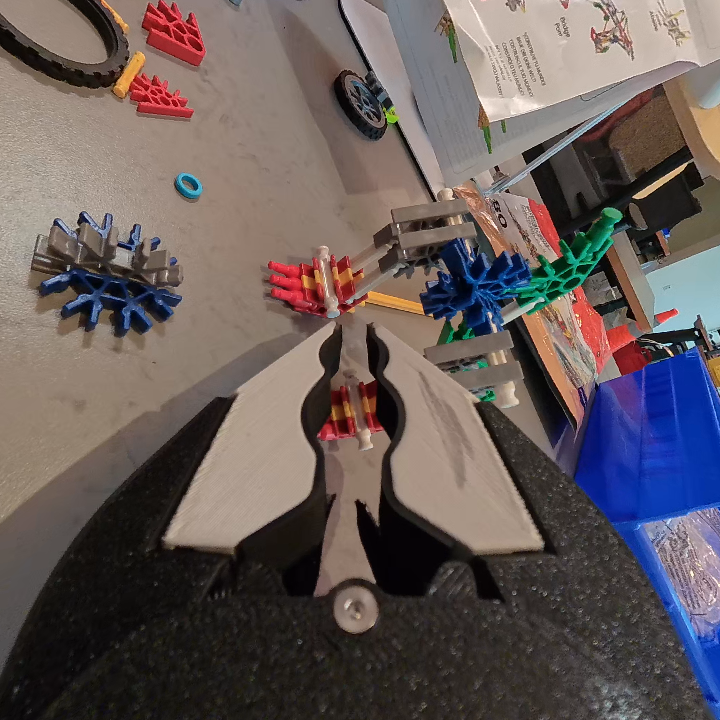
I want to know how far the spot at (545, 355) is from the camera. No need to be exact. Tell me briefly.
Roughly 0.31 m.

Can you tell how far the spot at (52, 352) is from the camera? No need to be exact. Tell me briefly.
About 0.10 m.

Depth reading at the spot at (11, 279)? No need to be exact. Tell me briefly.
Roughly 0.10 m.

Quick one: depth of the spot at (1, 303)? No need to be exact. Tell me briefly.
About 0.10 m from the camera.

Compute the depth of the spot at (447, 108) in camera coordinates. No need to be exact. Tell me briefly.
0.25 m.

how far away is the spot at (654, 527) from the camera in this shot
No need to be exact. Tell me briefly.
Estimated at 0.28 m.

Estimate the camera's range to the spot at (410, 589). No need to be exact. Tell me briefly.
It's 0.15 m away.

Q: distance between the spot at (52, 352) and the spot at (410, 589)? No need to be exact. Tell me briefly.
About 0.15 m apart.

